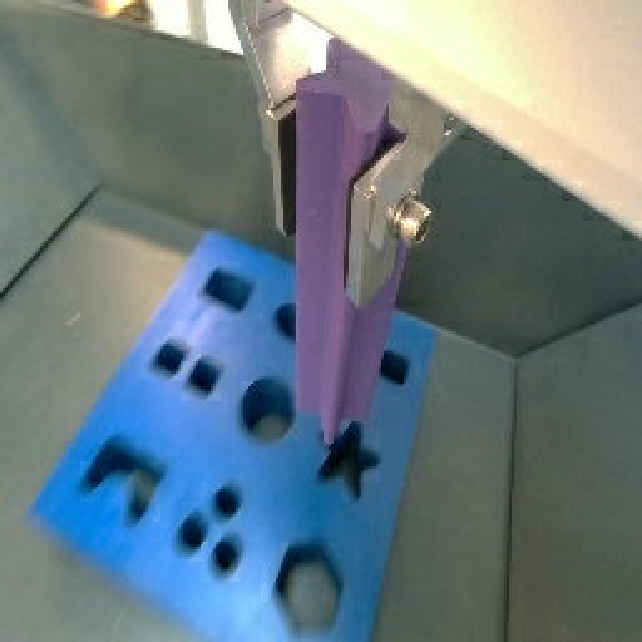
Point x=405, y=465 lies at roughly 28.3 cm from the camera.
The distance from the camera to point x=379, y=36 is 7.6 cm.
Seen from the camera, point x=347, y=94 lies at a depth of 11.9 cm.
